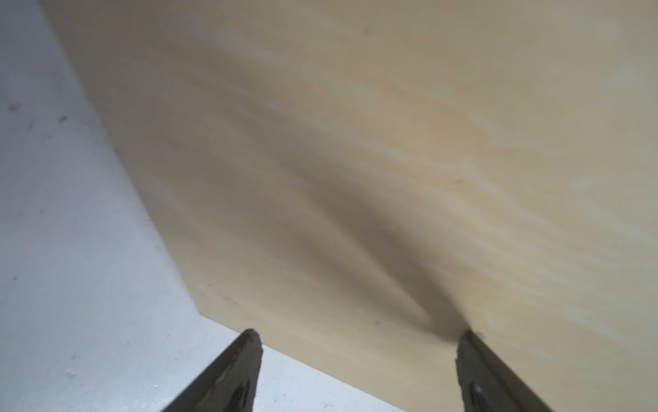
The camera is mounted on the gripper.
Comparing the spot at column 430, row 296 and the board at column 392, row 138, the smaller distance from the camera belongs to the board at column 392, row 138.
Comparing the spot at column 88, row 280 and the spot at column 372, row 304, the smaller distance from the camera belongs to the spot at column 372, row 304.
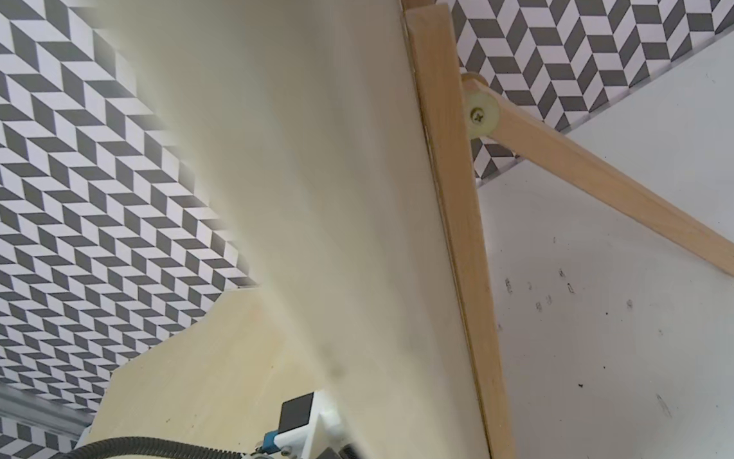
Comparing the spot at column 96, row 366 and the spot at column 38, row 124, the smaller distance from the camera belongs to the spot at column 38, row 124.
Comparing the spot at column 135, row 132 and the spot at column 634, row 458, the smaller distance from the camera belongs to the spot at column 634, row 458.
